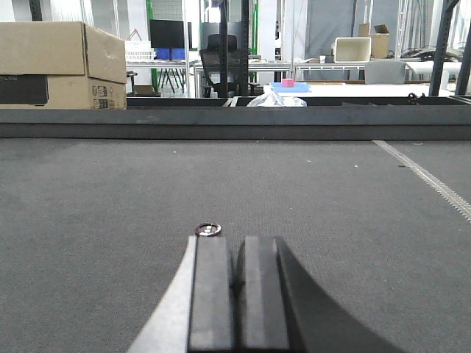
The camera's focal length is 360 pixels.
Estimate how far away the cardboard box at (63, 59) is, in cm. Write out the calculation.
Physical span ~ 20.8 cm
Edges: (63, 22), (63, 108)
Span in the image = 108 - 22 = 86 px
Distance = focal length * physical span / span in the image = 360 * 20.8 / 86 = 87.1 cm
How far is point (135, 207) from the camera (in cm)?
54.5
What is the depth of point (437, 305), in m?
0.34
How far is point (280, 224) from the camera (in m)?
0.49
